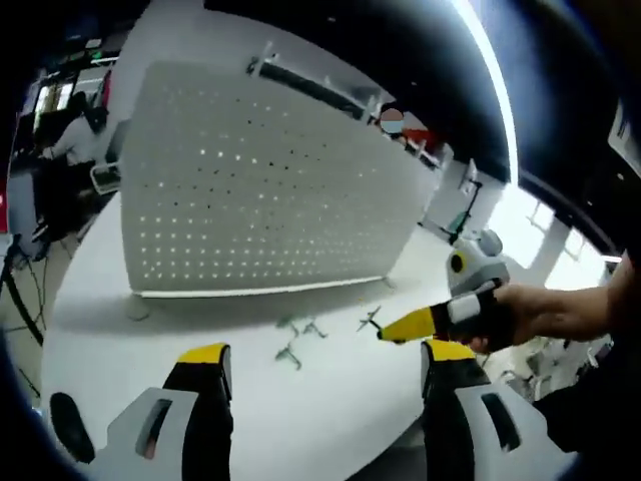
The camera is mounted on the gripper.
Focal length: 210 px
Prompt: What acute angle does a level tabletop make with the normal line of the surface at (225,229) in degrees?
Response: 0

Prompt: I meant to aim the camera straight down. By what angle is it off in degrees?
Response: 67

